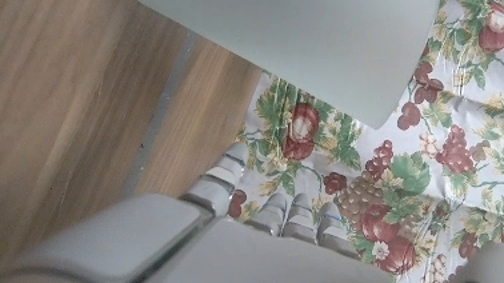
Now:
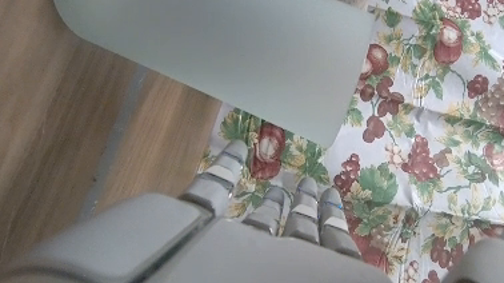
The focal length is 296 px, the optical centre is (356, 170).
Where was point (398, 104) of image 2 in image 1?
[436, 92]
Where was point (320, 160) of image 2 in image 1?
[353, 145]
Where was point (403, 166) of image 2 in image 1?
[437, 156]
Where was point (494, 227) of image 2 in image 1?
out of view
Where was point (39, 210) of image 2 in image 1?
[93, 171]
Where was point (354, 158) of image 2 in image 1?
[387, 144]
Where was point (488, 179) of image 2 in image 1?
out of view
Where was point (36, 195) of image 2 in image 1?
[91, 156]
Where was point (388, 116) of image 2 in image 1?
[425, 104]
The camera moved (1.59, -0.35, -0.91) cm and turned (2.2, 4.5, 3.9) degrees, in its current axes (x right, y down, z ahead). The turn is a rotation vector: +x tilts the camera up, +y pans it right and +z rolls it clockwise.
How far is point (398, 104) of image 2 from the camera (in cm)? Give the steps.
Same point in image 1: (436, 92)
Lens distortion: small, but non-square pixels can throw off triangulation
Depth ~ 59.6 cm
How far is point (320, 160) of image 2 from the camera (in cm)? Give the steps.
Same point in image 1: (353, 145)
Lens distortion: small
With the camera's turn undone = (353, 145) rotated by (-2.2, -4.5, -3.9) degrees = (328, 157)
Shift in x = 328 - 320 = 8 px, too small to triangulate
Depth ~ 53.6 cm
